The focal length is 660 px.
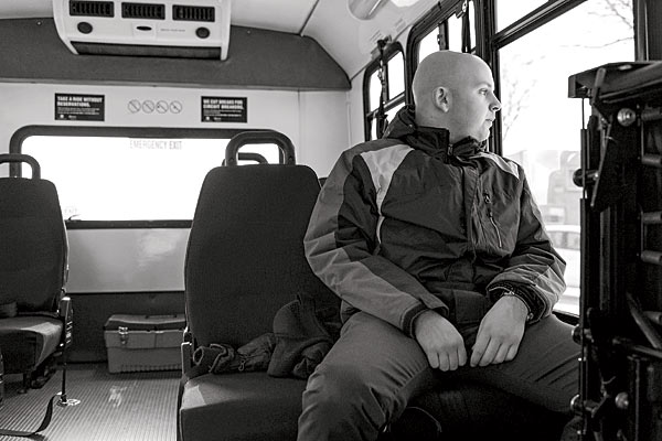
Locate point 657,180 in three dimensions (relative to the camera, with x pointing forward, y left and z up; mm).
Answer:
(1061, -522, 64)

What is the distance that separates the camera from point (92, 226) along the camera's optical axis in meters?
5.20

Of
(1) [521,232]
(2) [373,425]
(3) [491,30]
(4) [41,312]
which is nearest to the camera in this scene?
(2) [373,425]

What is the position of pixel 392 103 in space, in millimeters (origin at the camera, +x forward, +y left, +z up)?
(4355, -402, 772)

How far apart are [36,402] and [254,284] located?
243 cm

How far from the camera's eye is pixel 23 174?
5.23 metres

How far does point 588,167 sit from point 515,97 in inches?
75.6

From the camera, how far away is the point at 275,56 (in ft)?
17.9

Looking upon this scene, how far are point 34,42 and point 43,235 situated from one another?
6.42 ft

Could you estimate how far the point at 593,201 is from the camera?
1.05 meters

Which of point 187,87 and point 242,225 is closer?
point 242,225

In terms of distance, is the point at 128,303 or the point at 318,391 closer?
the point at 318,391

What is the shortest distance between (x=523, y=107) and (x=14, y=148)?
12.8ft

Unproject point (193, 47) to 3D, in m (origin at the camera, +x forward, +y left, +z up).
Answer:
(5.08, 1.05, 1.32)

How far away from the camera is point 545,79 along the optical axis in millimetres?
2684

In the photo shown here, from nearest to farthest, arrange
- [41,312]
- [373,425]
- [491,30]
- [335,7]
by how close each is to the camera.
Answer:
[373,425], [491,30], [41,312], [335,7]

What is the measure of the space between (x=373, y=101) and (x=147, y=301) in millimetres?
2356

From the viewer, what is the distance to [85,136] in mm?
5207

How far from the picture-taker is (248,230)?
2.36m

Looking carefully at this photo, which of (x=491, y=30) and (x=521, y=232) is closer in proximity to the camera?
(x=521, y=232)

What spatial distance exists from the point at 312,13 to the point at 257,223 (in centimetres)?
299

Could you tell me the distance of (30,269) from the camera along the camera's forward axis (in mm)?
3910

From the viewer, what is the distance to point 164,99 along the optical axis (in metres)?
5.31
